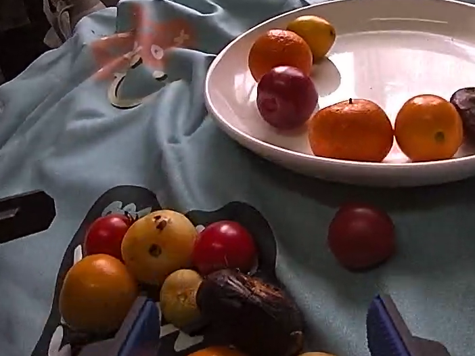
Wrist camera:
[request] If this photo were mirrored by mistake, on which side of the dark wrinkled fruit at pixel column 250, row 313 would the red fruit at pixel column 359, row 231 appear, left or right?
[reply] left
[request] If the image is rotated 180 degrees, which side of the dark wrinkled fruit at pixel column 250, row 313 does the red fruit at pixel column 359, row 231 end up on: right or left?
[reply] left
